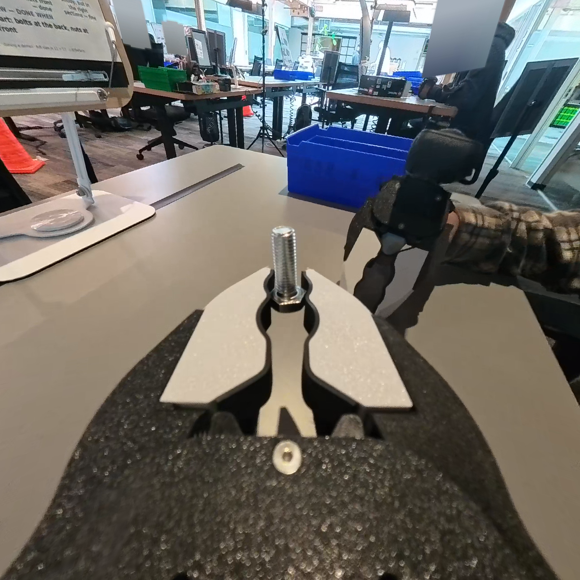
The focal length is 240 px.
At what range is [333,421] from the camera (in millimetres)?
74

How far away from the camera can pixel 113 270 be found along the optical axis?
0.990 feet

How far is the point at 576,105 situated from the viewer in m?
3.279

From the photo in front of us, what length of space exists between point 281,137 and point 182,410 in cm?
463.4

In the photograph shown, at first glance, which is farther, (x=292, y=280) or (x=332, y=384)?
(x=292, y=280)

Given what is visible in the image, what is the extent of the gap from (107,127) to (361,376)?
17.023 ft

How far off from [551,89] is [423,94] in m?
0.644

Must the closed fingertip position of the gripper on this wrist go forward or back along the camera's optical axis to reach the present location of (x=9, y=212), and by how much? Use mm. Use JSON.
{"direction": "forward", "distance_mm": 235}

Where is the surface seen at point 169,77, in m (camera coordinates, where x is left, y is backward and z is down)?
(0.926, -1.872, -1.637)

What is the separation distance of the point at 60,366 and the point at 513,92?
1.953 metres

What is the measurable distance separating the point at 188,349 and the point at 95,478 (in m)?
0.035

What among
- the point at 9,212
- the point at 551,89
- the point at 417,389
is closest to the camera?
the point at 417,389

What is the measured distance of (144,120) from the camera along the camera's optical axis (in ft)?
8.373

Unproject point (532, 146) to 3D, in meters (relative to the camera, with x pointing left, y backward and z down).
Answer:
(-3.651, -3.665, -2.154)

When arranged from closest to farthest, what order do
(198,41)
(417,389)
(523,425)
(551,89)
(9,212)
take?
(417,389), (523,425), (9,212), (551,89), (198,41)

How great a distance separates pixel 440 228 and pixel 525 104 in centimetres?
167.9

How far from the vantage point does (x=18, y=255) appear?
0.991 ft

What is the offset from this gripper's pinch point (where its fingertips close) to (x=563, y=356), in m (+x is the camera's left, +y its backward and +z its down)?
(-0.431, -0.240, 0.114)

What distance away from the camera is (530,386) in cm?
23.0

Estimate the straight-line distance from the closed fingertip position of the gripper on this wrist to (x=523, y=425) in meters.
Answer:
0.238

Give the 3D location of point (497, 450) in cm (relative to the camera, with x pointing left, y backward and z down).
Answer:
(-16.0, -18.8, 12.4)

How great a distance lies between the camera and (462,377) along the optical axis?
0.232 metres

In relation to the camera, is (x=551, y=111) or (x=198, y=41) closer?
(x=198, y=41)

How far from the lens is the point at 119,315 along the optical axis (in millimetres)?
253

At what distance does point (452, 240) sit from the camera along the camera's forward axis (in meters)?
0.317

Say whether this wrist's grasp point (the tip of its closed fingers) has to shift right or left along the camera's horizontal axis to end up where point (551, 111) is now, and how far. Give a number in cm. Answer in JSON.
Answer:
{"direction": "right", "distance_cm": 366.0}

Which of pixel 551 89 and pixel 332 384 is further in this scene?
pixel 551 89
